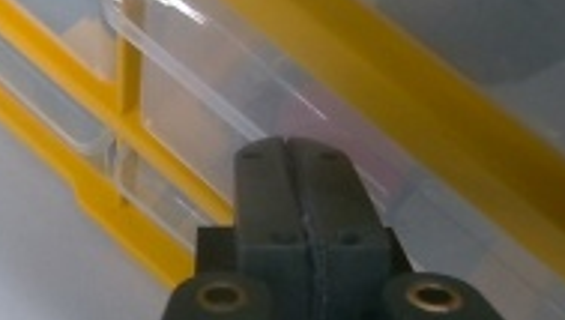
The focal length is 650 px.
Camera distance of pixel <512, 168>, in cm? 9.4 cm
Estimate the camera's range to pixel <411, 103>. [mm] 94 mm
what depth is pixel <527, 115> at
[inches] 3.8 in
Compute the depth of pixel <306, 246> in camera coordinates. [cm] 8.3 cm
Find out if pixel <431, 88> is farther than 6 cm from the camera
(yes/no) Yes
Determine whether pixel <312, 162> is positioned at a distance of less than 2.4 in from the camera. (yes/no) No
